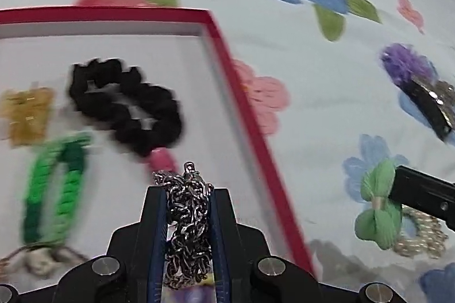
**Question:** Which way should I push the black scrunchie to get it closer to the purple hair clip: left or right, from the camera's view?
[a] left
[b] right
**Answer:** b

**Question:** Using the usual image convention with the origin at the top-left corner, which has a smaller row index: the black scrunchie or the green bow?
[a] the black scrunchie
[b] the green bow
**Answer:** a

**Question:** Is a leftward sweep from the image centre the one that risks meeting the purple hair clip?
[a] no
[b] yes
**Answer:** a

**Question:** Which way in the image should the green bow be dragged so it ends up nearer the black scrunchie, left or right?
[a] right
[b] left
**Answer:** b

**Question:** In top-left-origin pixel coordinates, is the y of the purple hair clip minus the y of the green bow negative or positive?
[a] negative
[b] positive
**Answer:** a

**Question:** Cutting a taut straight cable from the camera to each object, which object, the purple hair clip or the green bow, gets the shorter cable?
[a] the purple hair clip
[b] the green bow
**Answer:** b

